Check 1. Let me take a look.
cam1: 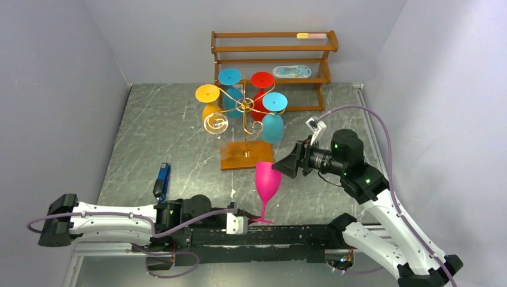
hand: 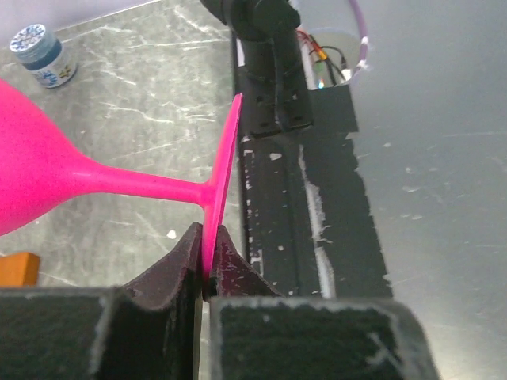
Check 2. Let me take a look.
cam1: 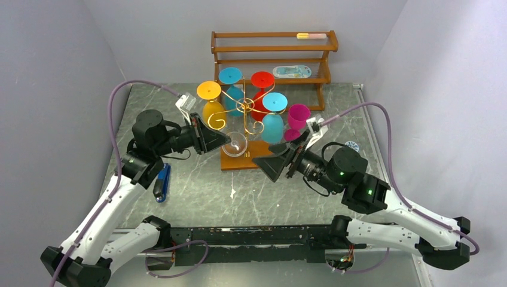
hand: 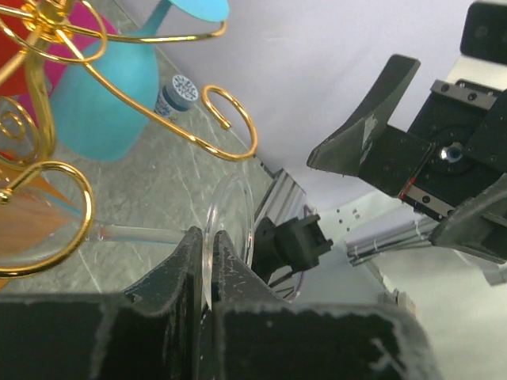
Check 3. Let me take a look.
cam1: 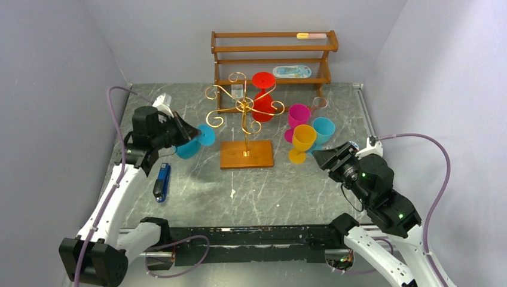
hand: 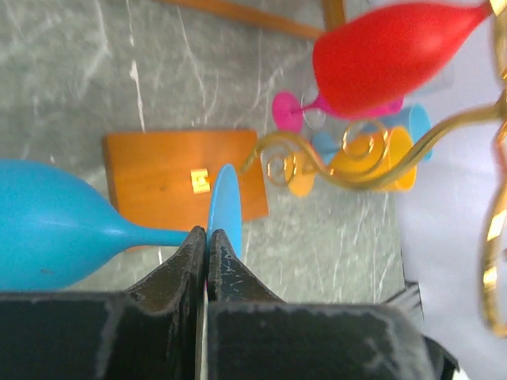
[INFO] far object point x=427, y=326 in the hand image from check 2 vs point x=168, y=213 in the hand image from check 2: point x=427, y=326 in the hand image from check 2
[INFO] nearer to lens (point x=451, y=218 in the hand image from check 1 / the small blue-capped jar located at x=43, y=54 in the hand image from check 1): point x=451, y=218 in the hand image from check 1
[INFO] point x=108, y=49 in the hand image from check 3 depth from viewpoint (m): 0.356
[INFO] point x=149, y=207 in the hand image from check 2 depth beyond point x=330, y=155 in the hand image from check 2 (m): 0.290
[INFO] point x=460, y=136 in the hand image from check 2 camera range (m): 0.267
